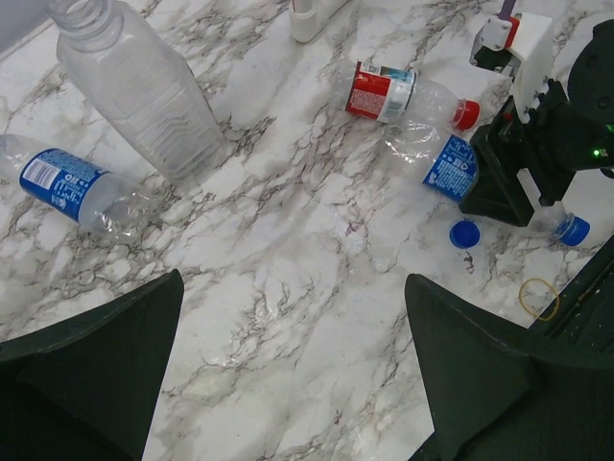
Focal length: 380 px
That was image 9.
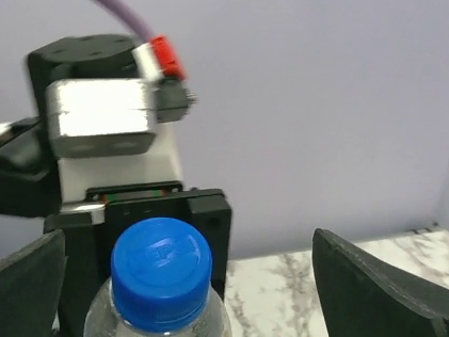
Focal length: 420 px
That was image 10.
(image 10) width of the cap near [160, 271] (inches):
1
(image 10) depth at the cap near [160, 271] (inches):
5
